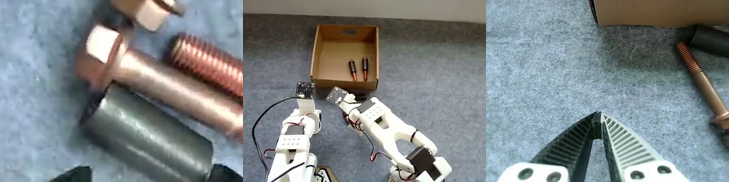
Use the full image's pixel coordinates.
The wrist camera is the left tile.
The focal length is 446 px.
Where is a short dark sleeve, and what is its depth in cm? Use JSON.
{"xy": [149, 140], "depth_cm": 12.4}
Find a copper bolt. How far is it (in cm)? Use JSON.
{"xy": [204, 111], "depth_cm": 12.9}
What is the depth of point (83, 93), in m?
0.138
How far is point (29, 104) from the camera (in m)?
0.137
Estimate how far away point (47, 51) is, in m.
0.133
